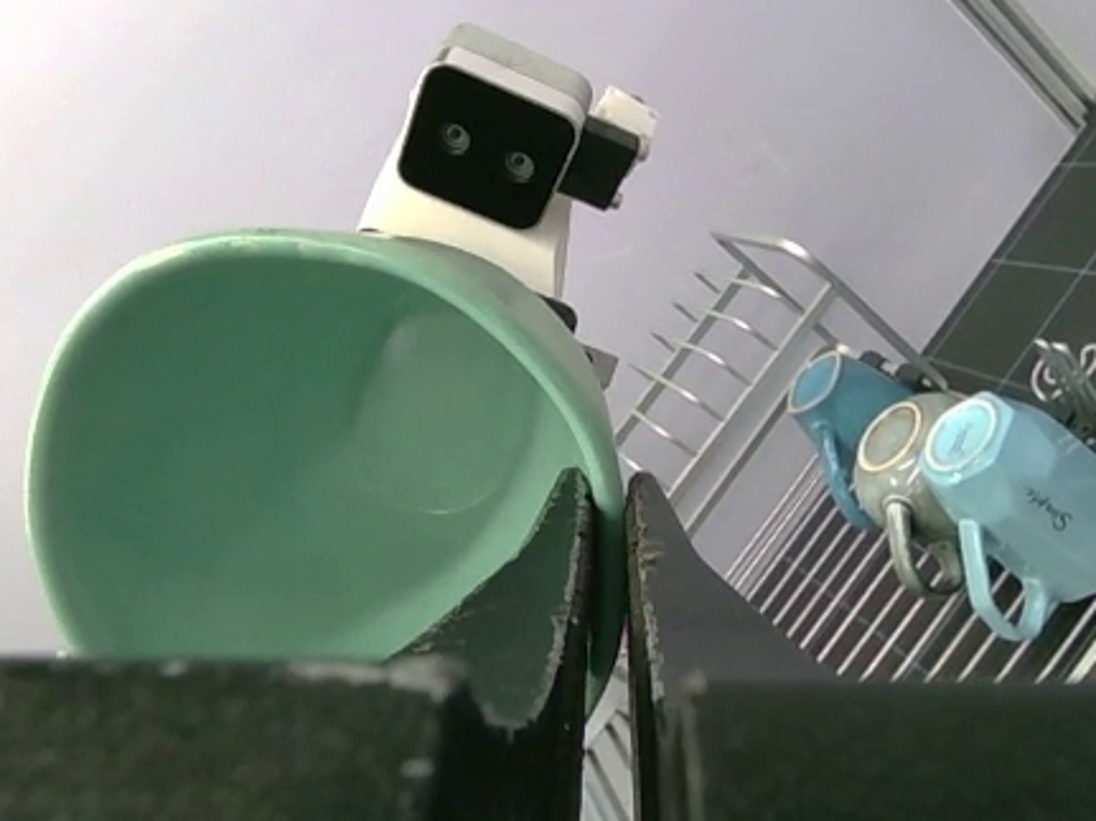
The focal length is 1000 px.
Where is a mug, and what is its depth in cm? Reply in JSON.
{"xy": [301, 430], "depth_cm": 18.3}
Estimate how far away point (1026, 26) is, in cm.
90.4
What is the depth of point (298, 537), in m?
0.183
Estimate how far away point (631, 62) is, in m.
0.826
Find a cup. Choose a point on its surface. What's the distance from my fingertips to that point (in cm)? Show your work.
Where the fingertips would meet: pixel (610, 498), depth ~ 14.9 cm
Cup: pixel (888, 481), depth ~ 61.6 cm
Forward = object depth - fingertip depth = 61.6 - 14.9 = 46.7 cm
Right of the fingertips ~ 16.3 cm
Down from the fingertips ~ 4.6 cm
Straight-line distance = sqrt(forward**2 + right**2 + down**2) = sqrt(46.7**2 + 16.3**2 + 4.6**2) = 49.7 cm
